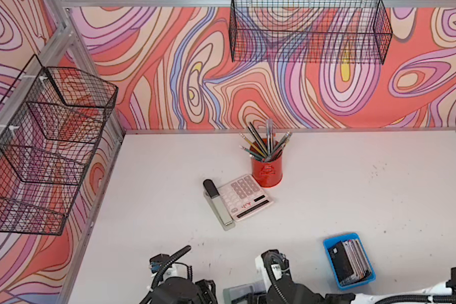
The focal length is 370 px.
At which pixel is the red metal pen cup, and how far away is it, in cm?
(269, 174), 104.6 cm
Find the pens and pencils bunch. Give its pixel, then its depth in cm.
(268, 150), 106.3 cm
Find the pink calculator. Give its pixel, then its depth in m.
(243, 197), 1.037 m
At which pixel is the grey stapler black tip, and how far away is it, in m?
(210, 191), 1.022 m
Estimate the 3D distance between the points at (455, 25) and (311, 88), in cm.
43.8
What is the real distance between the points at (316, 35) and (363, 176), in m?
0.435
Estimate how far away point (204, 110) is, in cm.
122.4
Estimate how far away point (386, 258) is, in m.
0.952
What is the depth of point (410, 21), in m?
1.009
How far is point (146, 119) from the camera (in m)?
1.246
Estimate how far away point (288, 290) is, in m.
0.616
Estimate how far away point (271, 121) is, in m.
1.259
